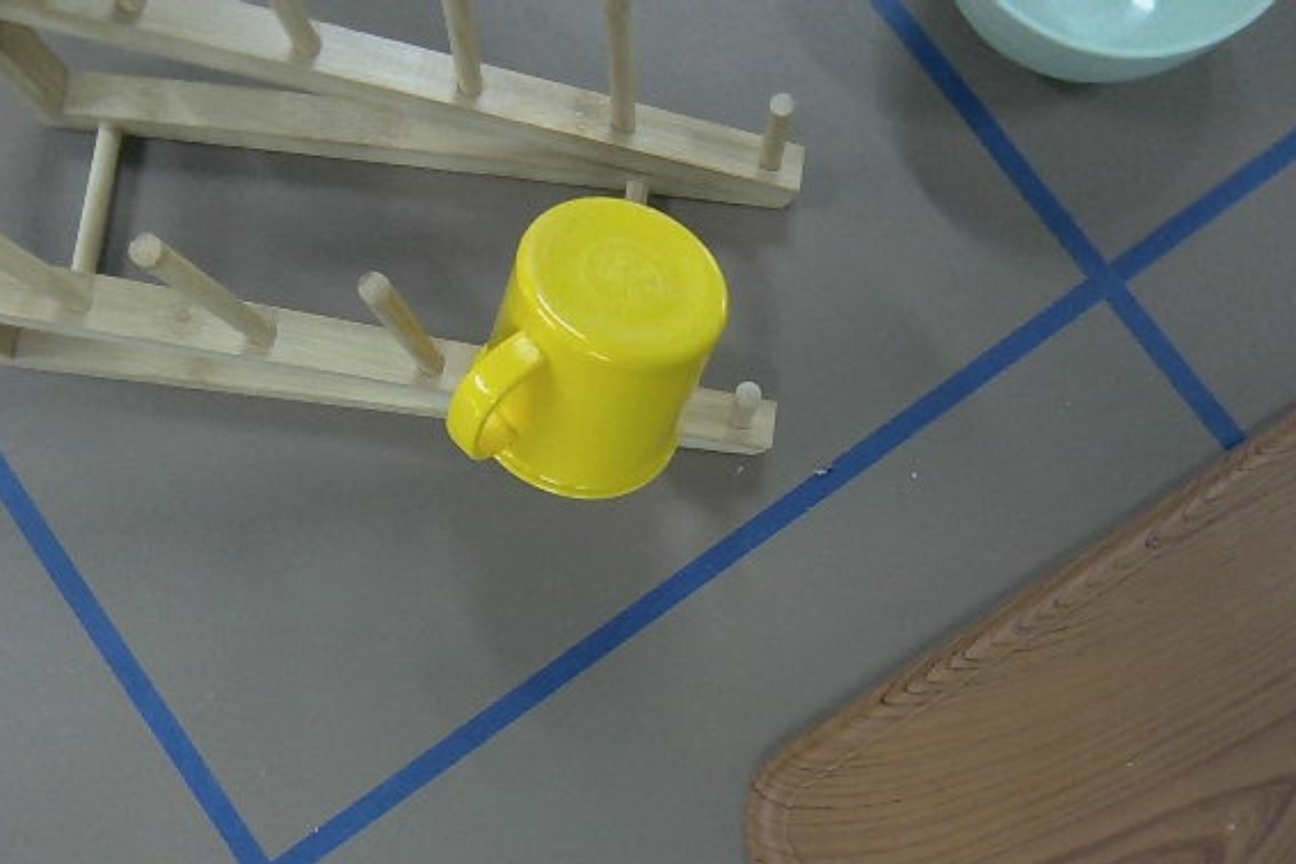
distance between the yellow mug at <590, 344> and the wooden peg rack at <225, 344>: 13.3 cm
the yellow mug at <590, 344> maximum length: 9.5 cm
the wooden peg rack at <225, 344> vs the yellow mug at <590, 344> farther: The wooden peg rack
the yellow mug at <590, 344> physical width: 6.5 cm
